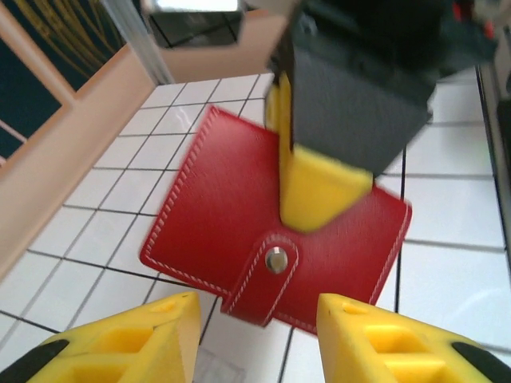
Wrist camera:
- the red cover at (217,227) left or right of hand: left
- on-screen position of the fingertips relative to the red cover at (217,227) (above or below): below
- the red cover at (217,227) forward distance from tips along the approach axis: 4.4cm
